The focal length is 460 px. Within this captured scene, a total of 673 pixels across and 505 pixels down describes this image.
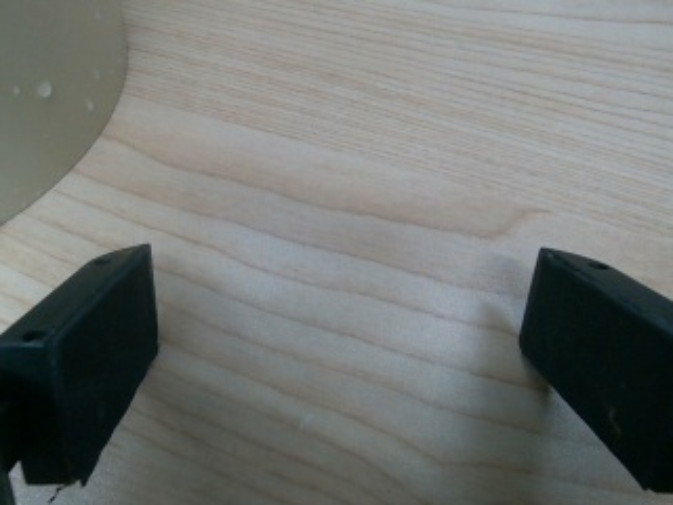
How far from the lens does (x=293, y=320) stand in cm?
10.3

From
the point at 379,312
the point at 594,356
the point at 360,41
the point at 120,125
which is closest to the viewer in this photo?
the point at 594,356

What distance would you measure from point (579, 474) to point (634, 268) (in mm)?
51

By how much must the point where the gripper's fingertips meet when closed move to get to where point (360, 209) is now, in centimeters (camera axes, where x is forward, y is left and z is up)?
(0.5, -0.8, 1.7)

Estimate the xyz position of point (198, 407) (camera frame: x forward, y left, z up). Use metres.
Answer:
(0.093, 0.029, -0.032)

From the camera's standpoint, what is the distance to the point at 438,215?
11.9cm

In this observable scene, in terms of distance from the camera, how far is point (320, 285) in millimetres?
108

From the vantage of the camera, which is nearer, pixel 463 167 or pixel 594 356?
pixel 594 356

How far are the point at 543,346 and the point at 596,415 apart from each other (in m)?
0.01

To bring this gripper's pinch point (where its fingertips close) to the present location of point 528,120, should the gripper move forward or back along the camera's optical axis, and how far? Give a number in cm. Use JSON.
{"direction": "forward", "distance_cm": 2.4}

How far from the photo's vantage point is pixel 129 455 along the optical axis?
8.7cm

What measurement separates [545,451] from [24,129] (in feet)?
0.44

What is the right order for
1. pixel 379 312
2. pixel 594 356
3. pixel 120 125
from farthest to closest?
pixel 120 125 → pixel 379 312 → pixel 594 356

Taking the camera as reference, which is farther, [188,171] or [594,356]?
[188,171]

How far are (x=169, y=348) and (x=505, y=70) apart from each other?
0.417ft

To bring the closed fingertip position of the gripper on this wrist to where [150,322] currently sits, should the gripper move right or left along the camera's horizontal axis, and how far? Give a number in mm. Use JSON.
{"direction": "left", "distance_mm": 35}

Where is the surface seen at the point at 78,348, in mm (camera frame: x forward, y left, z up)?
(60, 36, -13)

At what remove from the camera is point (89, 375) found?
0.206 ft

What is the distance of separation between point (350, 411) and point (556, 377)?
39 millimetres

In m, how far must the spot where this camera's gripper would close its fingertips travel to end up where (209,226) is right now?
0.03

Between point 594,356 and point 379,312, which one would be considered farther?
point 379,312

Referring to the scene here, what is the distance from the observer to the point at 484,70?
145mm

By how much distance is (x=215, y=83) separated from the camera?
0.14 metres

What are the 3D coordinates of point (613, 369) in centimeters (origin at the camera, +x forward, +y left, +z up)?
(7.2, -4.1, -1.7)

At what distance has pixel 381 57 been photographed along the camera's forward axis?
145 mm

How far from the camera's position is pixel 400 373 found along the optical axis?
0.327ft

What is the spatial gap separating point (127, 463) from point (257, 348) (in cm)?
3.4
